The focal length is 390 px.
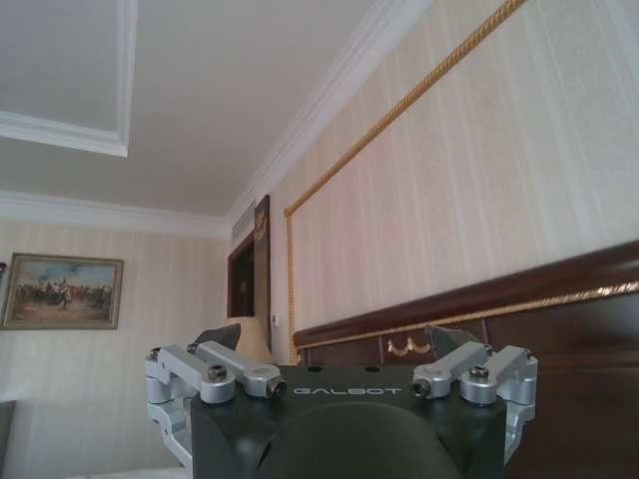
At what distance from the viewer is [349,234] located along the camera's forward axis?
1806 mm

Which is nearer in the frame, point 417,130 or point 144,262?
point 417,130

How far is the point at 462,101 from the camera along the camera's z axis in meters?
1.25

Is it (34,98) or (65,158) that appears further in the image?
(65,158)

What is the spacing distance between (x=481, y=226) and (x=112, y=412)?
3166 millimetres

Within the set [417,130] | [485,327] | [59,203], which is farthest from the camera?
[59,203]

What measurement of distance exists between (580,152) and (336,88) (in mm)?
1380

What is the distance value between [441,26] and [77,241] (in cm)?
324.2

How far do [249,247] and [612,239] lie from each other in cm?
273.7

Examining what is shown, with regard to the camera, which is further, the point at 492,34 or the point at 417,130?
the point at 417,130

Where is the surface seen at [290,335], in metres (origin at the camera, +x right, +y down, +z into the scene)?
(-0.145, 0.541, 2.271)

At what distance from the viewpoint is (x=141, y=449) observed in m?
3.06

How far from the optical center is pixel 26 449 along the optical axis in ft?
9.10

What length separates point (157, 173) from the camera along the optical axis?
3.01 metres

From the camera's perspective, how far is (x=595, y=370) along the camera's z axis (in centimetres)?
79.7

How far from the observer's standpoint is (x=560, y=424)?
33.41 inches

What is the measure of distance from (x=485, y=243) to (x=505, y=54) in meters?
0.55

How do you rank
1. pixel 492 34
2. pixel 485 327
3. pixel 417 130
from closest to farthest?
pixel 485 327, pixel 492 34, pixel 417 130

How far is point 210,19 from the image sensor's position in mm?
1717

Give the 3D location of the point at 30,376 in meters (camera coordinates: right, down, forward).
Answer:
(-2.137, 1.008, 2.908)

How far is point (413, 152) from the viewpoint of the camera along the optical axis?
4.744 feet

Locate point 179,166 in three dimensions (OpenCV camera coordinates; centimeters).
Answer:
(-102.0, -57.6, 292.7)

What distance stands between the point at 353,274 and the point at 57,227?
2.83 meters
